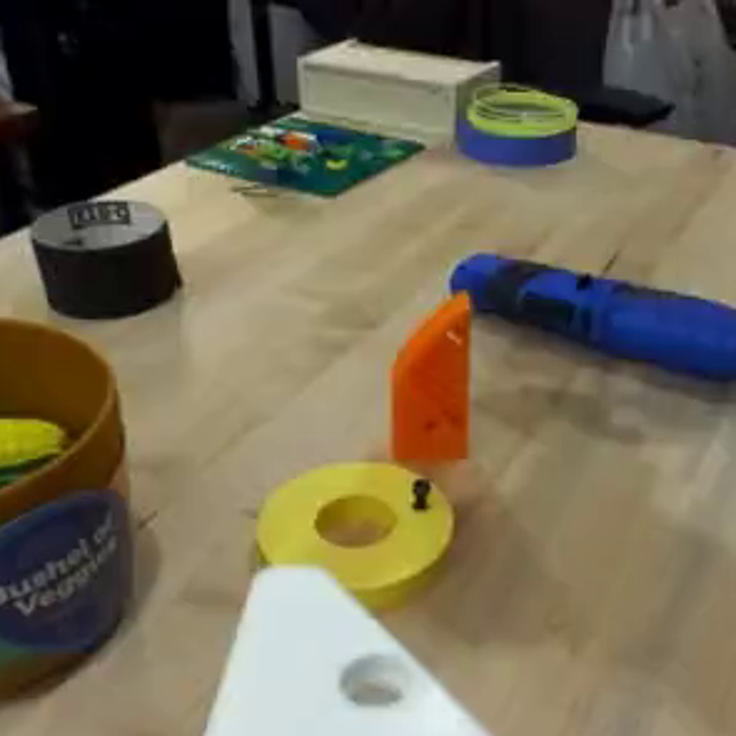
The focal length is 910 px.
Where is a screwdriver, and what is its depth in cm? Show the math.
Pixel: (682, 333)
Endpoints: (615, 356), (632, 286)
Size in pixels = √((632 - 615)² + (356 - 286)²) = 72 px
True size ≈ 4.4 cm
Depth = focal length × true size / size in pixels = 910 × 4.4 / 72 = 55.6 cm
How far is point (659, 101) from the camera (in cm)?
139.8
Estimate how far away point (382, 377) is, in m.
0.543
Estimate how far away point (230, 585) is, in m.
0.399
